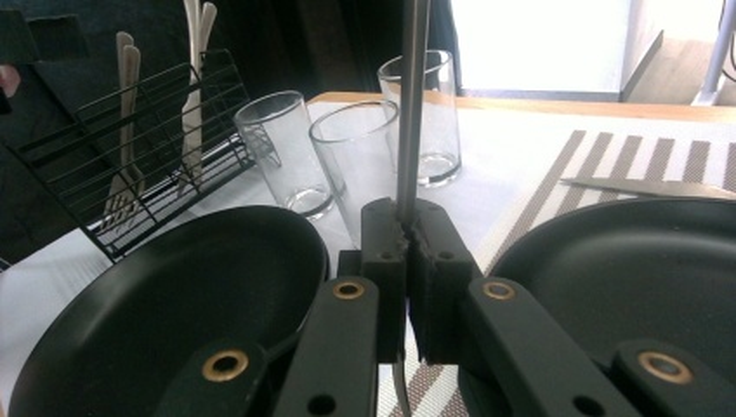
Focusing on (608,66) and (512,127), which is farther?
(608,66)

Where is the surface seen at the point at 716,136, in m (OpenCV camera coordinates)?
(0.288, -0.059, 0.309)

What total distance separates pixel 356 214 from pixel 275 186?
11.2 centimetres

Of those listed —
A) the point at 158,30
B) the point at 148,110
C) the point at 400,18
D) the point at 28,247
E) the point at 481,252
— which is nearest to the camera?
the point at 481,252

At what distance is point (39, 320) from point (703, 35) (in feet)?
9.016

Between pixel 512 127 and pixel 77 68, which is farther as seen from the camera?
pixel 77 68

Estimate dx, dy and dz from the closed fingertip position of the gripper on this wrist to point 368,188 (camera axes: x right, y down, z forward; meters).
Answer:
(-0.007, -0.019, 0.133)

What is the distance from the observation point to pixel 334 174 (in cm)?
24.4

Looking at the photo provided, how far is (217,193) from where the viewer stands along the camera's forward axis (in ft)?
1.492

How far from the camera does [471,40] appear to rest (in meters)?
1.848

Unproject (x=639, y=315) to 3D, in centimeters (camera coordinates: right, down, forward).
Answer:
(14.6, 5.8, 20.0)

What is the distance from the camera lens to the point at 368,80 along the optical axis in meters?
1.637

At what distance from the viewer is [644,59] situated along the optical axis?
5.773 ft

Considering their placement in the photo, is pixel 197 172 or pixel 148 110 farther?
pixel 197 172

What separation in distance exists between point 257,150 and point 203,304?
0.130 metres

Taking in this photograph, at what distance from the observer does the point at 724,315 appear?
0.618 feet

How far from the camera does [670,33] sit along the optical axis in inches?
80.28

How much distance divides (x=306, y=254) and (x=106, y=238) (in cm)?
27.4

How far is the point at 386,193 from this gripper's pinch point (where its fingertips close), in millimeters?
138

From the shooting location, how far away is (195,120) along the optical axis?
1.373ft

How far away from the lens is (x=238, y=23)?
1237 millimetres

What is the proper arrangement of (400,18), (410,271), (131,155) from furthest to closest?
(400,18)
(131,155)
(410,271)

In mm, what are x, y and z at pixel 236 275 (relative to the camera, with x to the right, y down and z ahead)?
(-102, 53, 297)

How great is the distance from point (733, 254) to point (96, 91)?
50.31 inches

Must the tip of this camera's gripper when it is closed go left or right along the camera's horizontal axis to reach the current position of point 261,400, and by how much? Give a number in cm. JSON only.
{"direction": "left", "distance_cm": 2.4}

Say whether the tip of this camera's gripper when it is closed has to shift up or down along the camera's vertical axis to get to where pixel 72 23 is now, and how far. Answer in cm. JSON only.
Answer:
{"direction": "up", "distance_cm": 11.0}

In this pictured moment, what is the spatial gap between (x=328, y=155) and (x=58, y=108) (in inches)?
42.36
